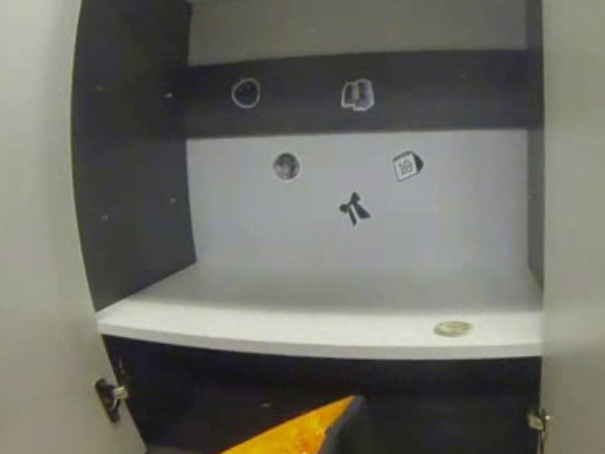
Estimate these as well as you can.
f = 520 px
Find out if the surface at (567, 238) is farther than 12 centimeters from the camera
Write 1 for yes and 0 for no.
1
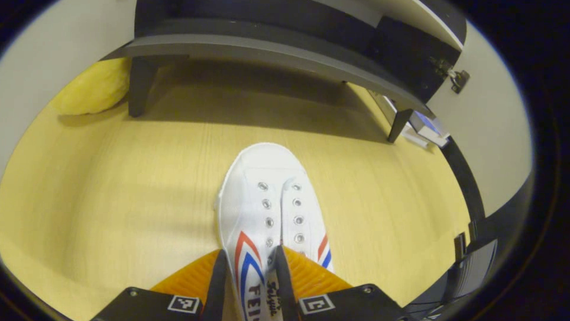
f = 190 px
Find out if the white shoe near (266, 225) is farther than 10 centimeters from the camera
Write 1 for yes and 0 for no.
1
